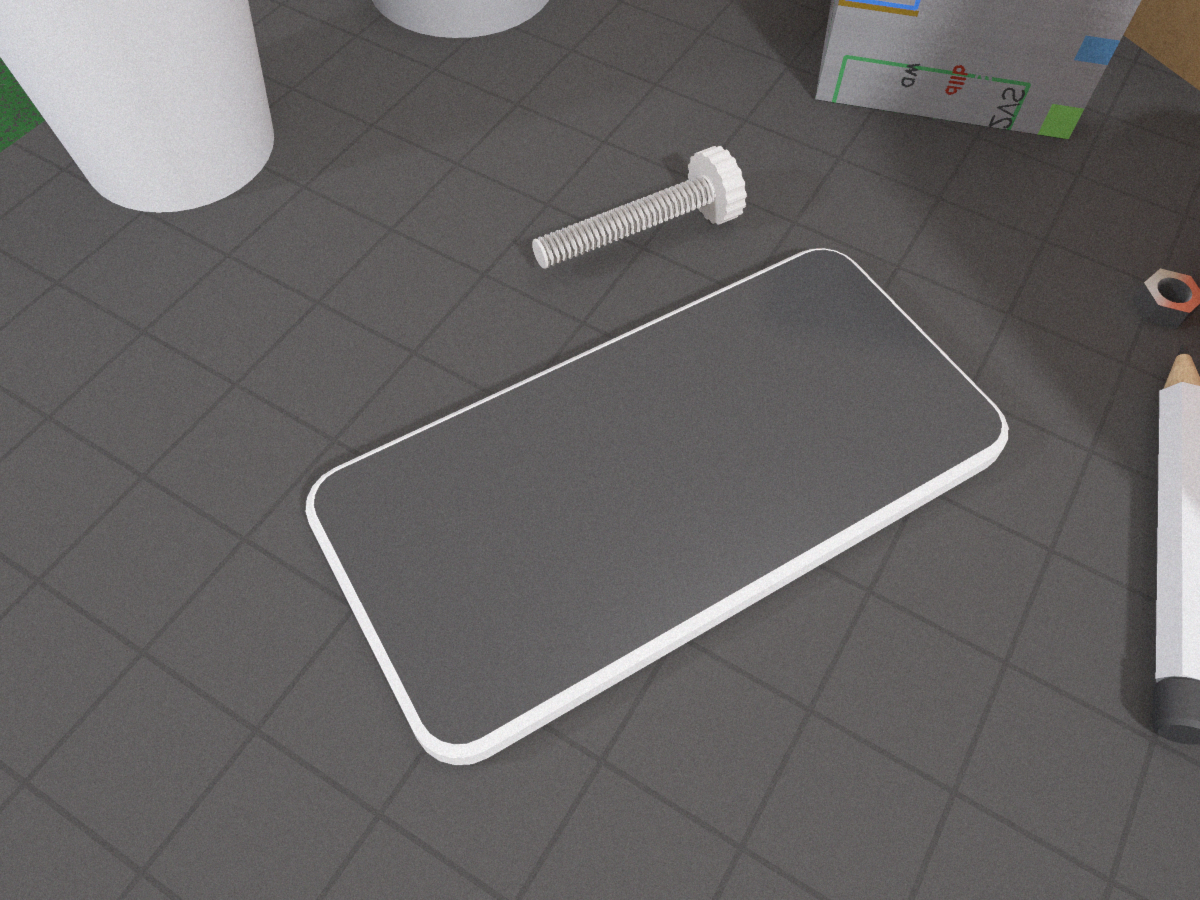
* **further back: the phone at (x=641, y=495) or the nut at (x=1172, y=291):** the nut
* **depth offset the point at (x=934, y=60) relative to the pencil at (x=1178, y=557):** 70 mm
* **the bolt at (x=702, y=192) camera depth:** 255 mm
* **the point at (x=515, y=227) distance to camera:** 263 mm
* **real distance the nut at (x=1172, y=291) to the phone at (x=641, y=495):** 152 mm
* **the point at (x=591, y=485) vs the point at (x=139, y=307) nearer:** the point at (x=591, y=485)
